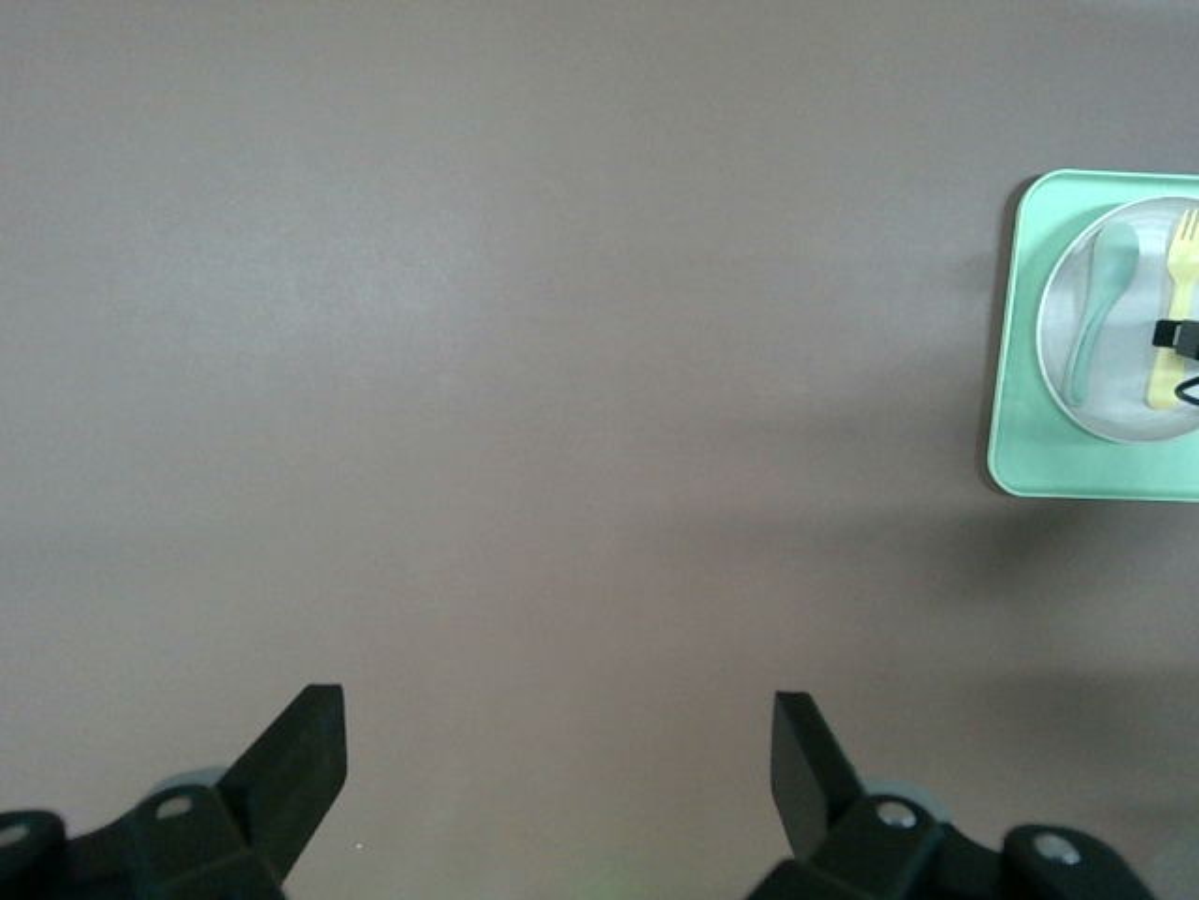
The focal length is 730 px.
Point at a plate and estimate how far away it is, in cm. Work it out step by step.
Position in the image: (1117, 413)
Opposite edges: (1117, 209), (1117, 441)
Size in pixels = 441 - 209 = 232 px
True size: about 18.9 cm
Depth = focal length * true size / size in pixels = 730 * 18.9 / 232 = 59.5 cm
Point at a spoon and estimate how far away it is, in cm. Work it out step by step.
Position in the image: (1117, 248)
Opposite edges: (1082, 404), (1122, 224)
Size in pixels = sqrt((1122 - 1082)^2 + (404 - 224)^2) = 184 px
True size: about 14.5 cm
Depth = focal length * true size / size in pixels = 730 * 14.5 / 184 = 57.5 cm
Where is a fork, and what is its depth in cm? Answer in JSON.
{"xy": [1164, 385], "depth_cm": 60.2}
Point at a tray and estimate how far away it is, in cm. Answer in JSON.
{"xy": [1106, 450], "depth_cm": 61.9}
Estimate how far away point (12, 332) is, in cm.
57.8
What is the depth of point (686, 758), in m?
0.65
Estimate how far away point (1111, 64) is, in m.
0.57
